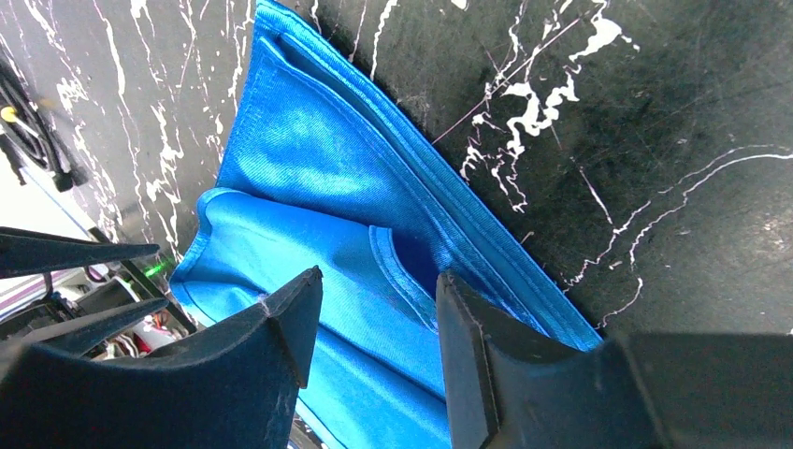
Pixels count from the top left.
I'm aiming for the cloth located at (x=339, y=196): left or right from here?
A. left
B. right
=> A. left
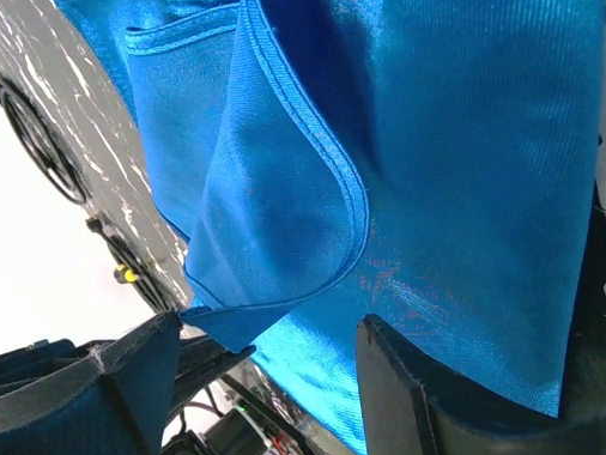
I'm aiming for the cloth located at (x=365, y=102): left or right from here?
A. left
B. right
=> B. right
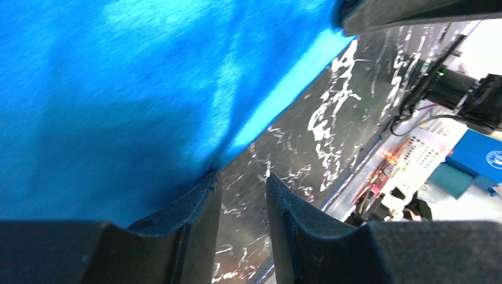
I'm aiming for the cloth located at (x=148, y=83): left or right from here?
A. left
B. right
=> A. left
